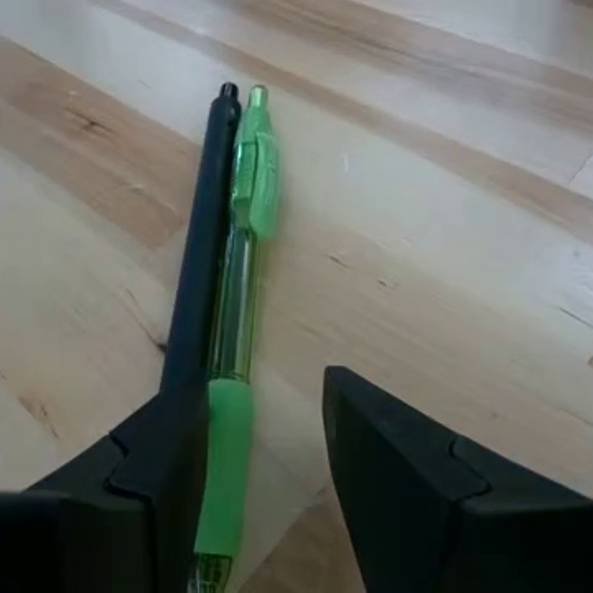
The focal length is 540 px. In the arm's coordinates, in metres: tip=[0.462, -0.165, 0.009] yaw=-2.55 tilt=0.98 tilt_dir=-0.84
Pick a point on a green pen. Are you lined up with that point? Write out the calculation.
Green pen: pixel (242, 297)
Going straight down, the gripper lands at: (275, 412)
Offset right in the picture ~ -0.006 m
Offset up in the picture ~ 0.027 m
Picture right, in the arm's axes = (cos(yaw), sin(yaw)) = (cos(-2.55), sin(-2.55)) = (-0.830, -0.558)
Picture up, in the arm's axes = (-sin(yaw), cos(yaw)) = (0.558, -0.830)
Move = offset right * picture right + offset up * picture up = -0.006 * (-0.830, -0.558) + 0.027 * (0.558, -0.830) = (0.020, -0.019) m
New position = tip + move = (0.462, -0.165) + (0.020, -0.019) = (0.482, -0.184) m
Distance to move = sqrt(0.020**2 + (-0.019)**2) = 0.028 m
Lined up (within 0.02 m)? 0.028 >= 0.02, so no
